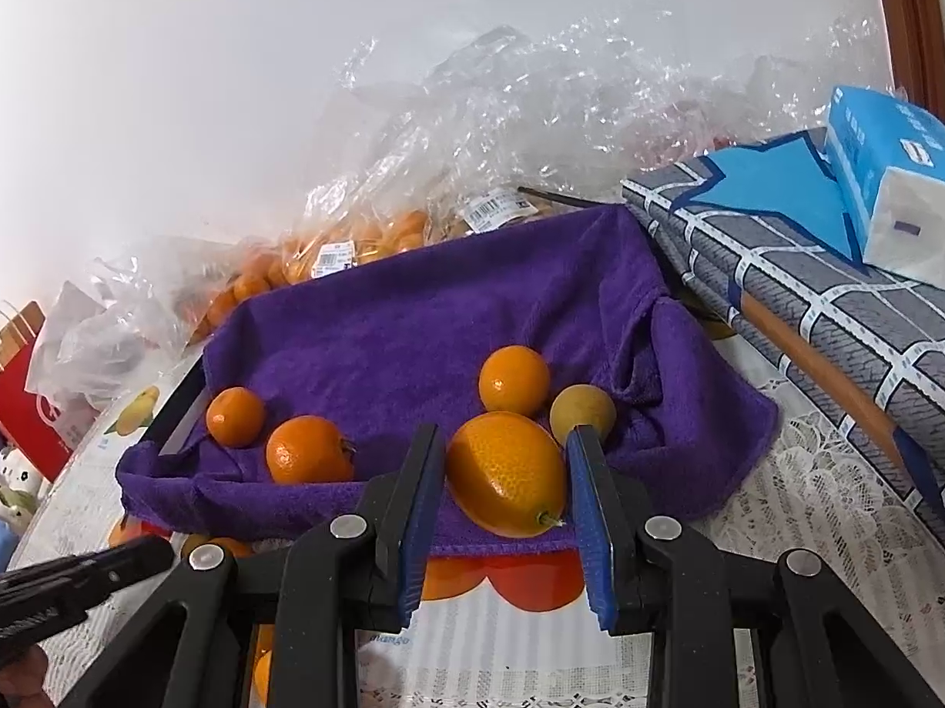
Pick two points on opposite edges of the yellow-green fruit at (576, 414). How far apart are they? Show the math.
Physical size ≈ 2.6 cm
Edges: (549, 417), (615, 410)
Size in pixels = √((615 − 549)² + (417 − 410)²) = 66 px
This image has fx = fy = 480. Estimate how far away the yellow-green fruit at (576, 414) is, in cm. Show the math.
Distance from the camera = focal length × physical size / size in pixels = 480 × 2.6 / 66 = 18.9 cm
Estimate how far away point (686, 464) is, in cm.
14.0
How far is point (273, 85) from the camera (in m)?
0.434
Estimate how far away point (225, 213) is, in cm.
51.8
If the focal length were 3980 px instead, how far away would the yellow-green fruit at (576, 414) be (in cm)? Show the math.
Distance from the camera = focal length × physical size / size in pixels = 3980 × 2.6 / 66 = 156.8 cm
